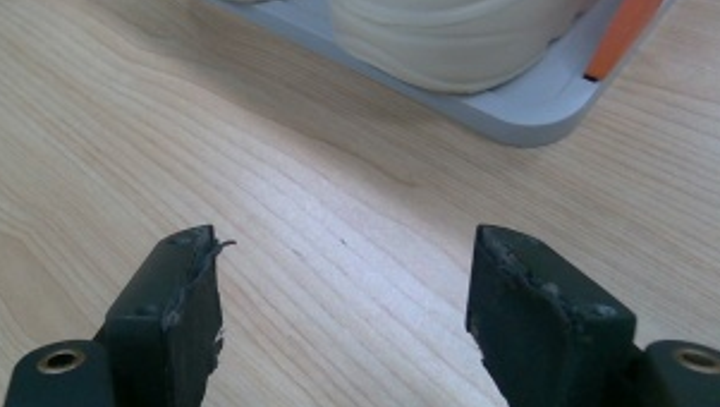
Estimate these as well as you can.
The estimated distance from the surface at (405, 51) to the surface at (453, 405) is 12 centimetres.
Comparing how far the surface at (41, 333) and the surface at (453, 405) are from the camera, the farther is the surface at (41, 333).
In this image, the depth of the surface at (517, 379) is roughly 9 centimetres.
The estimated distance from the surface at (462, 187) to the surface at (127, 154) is 15 centimetres.
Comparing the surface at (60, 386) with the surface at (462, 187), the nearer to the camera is the surface at (60, 386).
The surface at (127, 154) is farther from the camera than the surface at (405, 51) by 5 centimetres.
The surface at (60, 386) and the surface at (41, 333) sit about 16 centimetres from each other.
